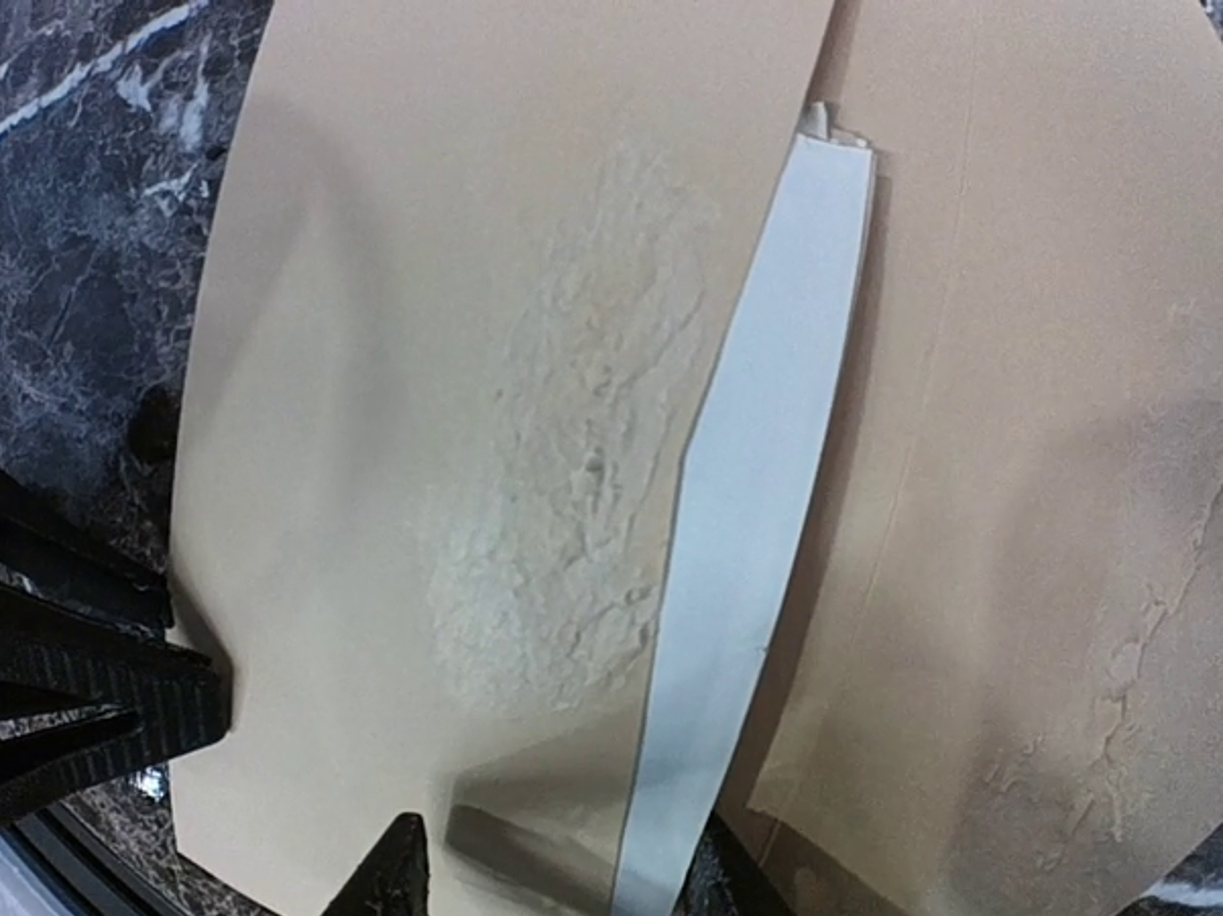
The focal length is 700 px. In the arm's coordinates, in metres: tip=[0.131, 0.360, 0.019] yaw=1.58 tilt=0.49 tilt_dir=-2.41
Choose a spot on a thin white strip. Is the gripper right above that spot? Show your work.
Thin white strip: pixel (760, 436)
Going straight down, the gripper lands at: (557, 841)
Error right in the image ≈ 0.027 m
Error up in the image ≈ 0.059 m
Image right, in the arm's axes = (cos(yaw), sin(yaw)) = (cos(1.58), sin(1.58)) = (-0.009, 1.000)
Image up, in the arm's axes = (-sin(yaw), cos(yaw)) = (-1.000, -0.009)
Move = error right × image right + error up × image up = 0.027 × (-0.009, 1.000) + 0.059 × (-1.000, -0.009) = (-0.059, 0.026) m
New position = tip + move = (0.131, 0.360) + (-0.059, 0.026) = (0.072, 0.386) m
Distance to move = √((-0.059)² + 0.026²) = 0.064 m
Lined up (within 0.02 m)? 0.064 ≥ 0.02, so no
